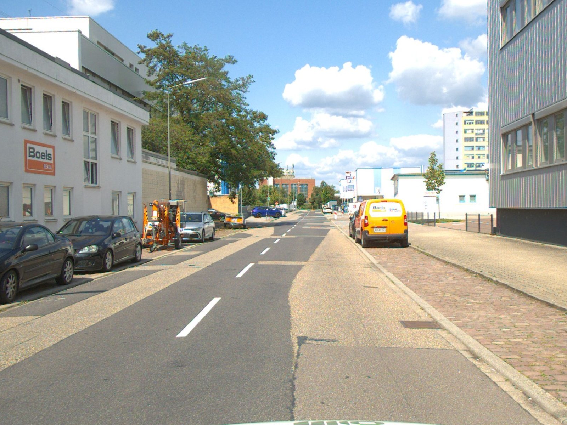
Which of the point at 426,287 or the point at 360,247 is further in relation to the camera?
the point at 360,247

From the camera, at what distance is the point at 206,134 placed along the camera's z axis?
47.6 meters

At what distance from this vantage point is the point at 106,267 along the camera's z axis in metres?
15.1

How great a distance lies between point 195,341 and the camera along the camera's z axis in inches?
279

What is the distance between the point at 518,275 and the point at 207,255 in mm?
11315

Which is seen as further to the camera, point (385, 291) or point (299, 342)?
point (385, 291)

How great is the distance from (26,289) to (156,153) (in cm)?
2878

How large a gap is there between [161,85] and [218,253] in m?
28.2

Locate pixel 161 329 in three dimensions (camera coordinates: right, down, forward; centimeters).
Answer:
(-166, 153, 789)

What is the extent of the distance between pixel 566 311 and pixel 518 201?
13.6 meters

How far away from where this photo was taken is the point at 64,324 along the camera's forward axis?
346 inches

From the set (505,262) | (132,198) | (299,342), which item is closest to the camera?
(299,342)

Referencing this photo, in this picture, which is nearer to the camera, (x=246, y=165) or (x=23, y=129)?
(x=23, y=129)

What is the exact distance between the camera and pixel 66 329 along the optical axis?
8.47 meters

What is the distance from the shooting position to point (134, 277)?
47.2 ft

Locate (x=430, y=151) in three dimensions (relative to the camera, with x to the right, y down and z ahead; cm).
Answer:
(1223, -482, 4695)

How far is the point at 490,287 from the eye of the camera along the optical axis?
1134 centimetres

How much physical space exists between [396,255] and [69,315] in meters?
11.6

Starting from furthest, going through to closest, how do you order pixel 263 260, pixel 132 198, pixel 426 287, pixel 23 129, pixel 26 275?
1. pixel 132 198
2. pixel 23 129
3. pixel 263 260
4. pixel 426 287
5. pixel 26 275

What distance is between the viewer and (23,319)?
933cm

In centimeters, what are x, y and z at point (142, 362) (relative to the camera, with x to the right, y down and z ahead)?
(-153, 157, 633)

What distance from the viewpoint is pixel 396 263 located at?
16.4 m

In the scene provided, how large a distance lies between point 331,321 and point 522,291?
13.8ft
